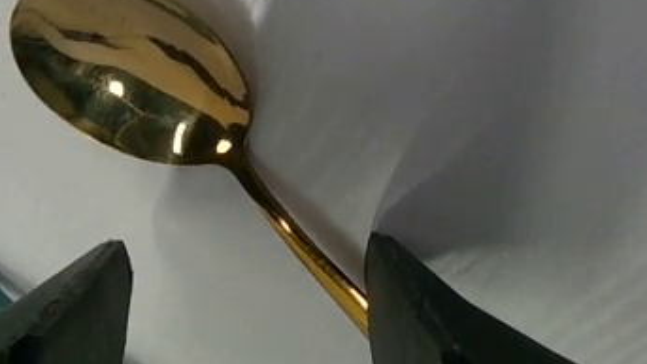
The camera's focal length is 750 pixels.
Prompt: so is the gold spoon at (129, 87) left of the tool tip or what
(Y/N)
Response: Y.

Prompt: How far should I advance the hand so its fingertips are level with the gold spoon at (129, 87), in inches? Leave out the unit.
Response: 0.4

